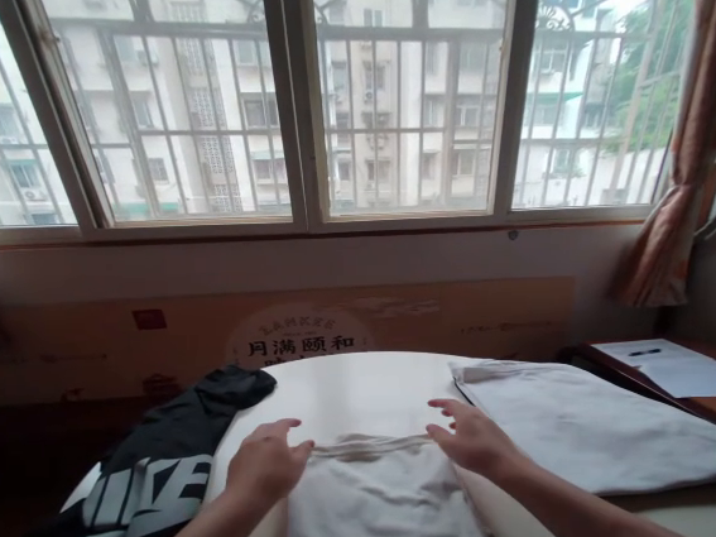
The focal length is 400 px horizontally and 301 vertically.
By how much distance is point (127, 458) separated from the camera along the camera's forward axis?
45.4 cm

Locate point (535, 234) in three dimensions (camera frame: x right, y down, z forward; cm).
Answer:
(71.6, -17.0, 169.5)

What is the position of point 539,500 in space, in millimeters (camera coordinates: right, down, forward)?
(162, 271, 313)

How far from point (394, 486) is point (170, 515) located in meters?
0.24

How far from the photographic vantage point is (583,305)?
172.0 centimetres

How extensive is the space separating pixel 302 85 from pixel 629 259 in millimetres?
1508

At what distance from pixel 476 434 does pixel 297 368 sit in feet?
3.87

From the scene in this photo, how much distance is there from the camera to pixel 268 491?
335mm

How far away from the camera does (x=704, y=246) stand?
1.68 m

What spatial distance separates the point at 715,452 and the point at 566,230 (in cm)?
139.2

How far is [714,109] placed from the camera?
1.47m

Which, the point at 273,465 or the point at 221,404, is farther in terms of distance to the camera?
the point at 221,404

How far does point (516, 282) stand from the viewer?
1691 mm

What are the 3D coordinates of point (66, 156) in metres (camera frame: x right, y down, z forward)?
(-0.896, -0.442, 1.351)

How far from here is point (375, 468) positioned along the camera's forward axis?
0.46 metres

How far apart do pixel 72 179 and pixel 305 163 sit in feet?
2.41

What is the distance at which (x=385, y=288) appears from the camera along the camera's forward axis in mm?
1636

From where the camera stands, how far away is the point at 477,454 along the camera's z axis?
1.226 ft

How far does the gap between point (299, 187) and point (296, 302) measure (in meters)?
0.55
